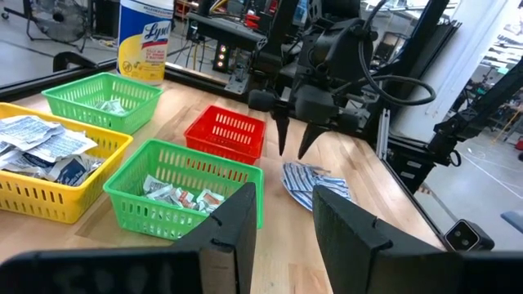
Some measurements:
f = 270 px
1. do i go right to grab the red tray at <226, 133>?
no
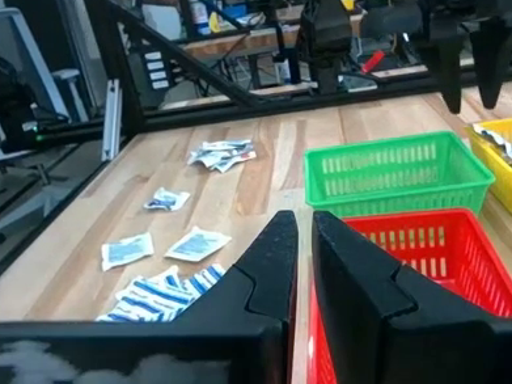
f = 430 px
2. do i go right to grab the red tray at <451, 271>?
yes
